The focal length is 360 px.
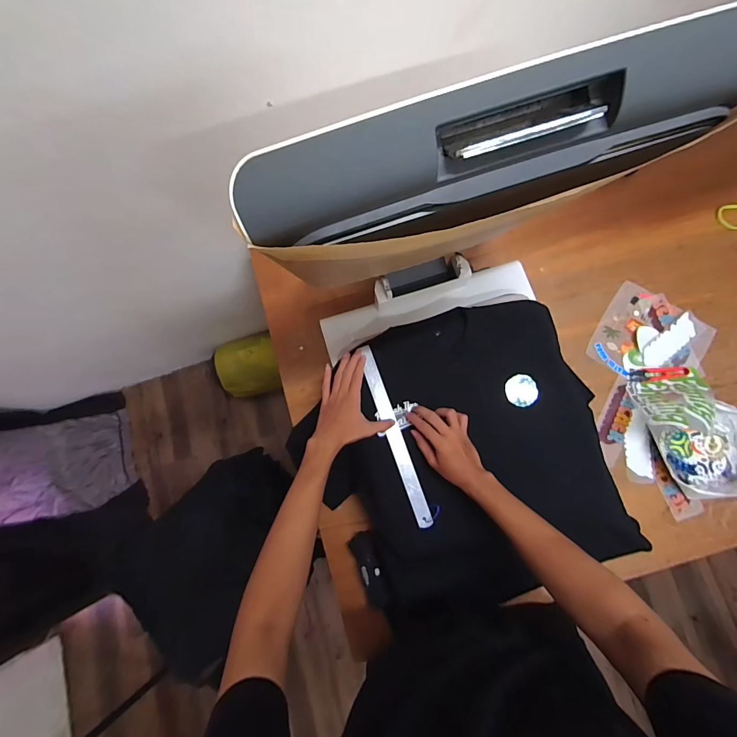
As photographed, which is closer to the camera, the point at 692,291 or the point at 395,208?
the point at 395,208

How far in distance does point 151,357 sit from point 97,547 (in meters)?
0.835

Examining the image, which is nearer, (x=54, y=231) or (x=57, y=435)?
(x=54, y=231)

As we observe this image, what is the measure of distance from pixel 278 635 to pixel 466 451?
36.5 centimetres

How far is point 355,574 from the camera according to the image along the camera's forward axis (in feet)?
2.243

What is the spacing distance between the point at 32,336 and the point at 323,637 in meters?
1.586

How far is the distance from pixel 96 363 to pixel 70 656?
3.659 feet

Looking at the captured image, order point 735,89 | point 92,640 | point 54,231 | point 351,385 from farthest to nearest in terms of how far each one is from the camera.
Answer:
point 92,640 → point 54,231 → point 351,385 → point 735,89

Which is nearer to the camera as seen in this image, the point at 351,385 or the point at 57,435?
the point at 351,385

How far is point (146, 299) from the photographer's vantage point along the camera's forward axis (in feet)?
4.880

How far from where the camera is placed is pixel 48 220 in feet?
3.879

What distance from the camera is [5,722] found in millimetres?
1147

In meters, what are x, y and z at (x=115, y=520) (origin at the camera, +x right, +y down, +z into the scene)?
(-1.121, 0.674, 1.578)

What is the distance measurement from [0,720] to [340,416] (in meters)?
1.627

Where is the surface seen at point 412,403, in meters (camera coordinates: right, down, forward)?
(0.079, 0.063, 0.639)

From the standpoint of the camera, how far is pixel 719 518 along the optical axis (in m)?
0.699

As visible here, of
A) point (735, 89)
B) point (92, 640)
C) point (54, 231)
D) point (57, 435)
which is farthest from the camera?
point (57, 435)

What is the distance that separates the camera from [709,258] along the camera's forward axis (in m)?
0.770

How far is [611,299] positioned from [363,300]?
0.531 m

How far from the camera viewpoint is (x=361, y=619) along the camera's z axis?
26.34 inches

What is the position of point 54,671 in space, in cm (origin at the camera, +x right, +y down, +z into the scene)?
(-115.4, 111.5, 130.9)

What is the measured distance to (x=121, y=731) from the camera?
52.43 inches

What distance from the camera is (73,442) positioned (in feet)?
5.132
